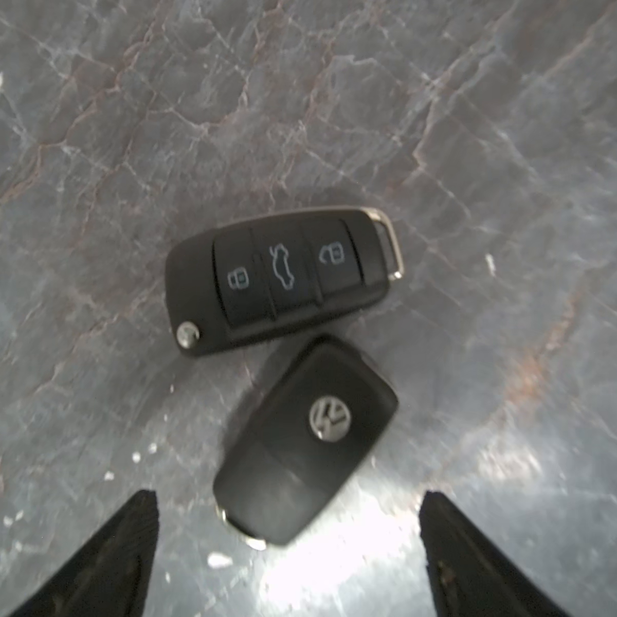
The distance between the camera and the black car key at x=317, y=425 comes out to 0.10 metres.
